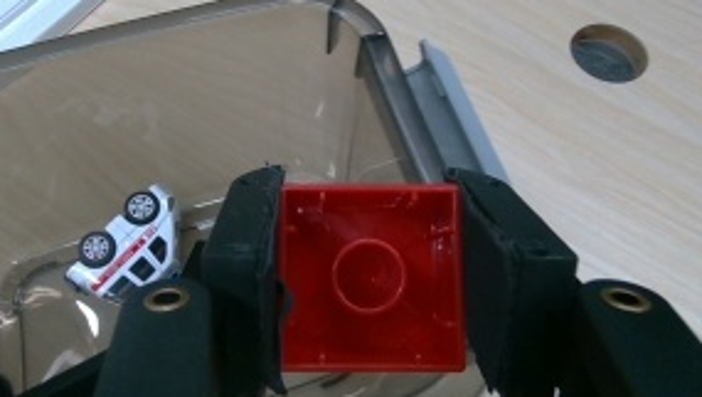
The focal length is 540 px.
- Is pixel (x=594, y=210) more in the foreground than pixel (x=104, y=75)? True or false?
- false
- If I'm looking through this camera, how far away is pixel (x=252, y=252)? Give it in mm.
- 74 mm
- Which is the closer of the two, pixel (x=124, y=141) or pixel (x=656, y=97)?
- pixel (x=124, y=141)
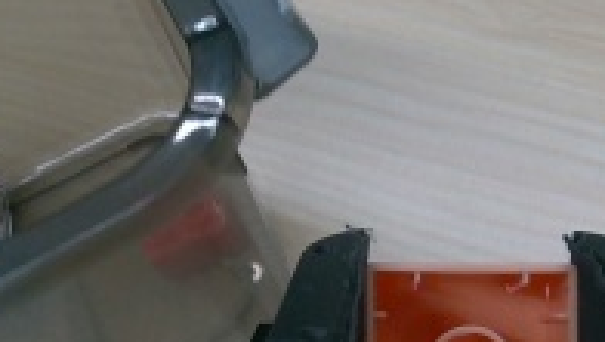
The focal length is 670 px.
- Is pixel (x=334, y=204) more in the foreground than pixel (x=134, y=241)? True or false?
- false
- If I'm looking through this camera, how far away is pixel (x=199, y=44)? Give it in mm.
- 153 mm
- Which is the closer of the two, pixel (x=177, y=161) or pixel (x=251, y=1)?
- pixel (x=177, y=161)
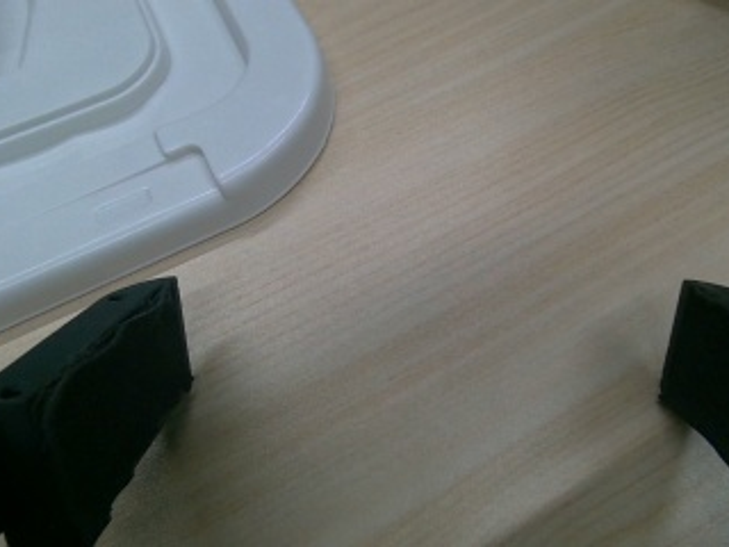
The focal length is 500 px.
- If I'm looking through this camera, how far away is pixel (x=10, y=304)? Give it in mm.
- 108 mm
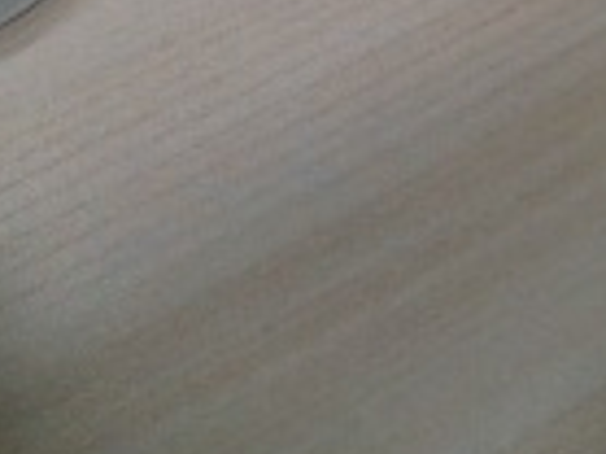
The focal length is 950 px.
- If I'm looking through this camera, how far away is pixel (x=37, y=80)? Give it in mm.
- 116 mm
